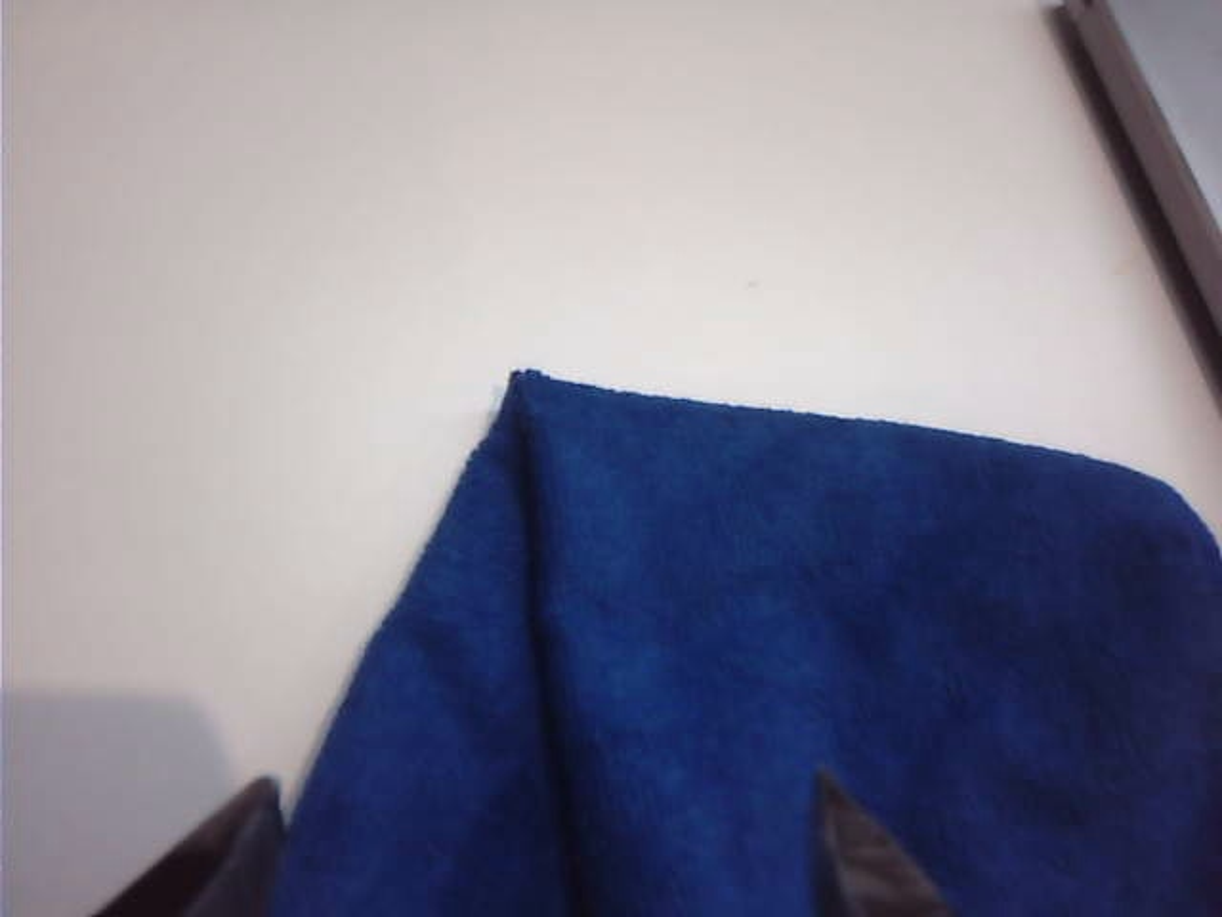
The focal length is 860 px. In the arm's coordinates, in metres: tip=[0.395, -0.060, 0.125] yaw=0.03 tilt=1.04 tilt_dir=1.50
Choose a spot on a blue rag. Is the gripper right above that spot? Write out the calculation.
Blue rag: at (673, 610)
Where the gripper would land: (498, 872)
Offset right in the picture ~ 0.033 m
Offset up in the picture ~ 0.052 m
Picture right, in the arm's axes = (cos(yaw), sin(yaw)) = (cos(0.03), sin(0.03)) = (1.000, 0.030)
Picture up, in the arm's axes = (-sin(yaw), cos(yaw)) = (-0.030, 1.000)
Move = offset right * picture right + offset up * picture up = 0.033 * (1.000, 0.030) + 0.052 * (-0.030, 1.000) = (0.031, 0.053) m
Goal = tip + move = (0.395, -0.060) + (0.031, 0.053) = (0.426, -0.007) m
Length of the move = sqrt(0.031**2 + 0.053**2) = 0.061 m
Lined up (within 0.02 m)? 0.061 >= 0.02, so no
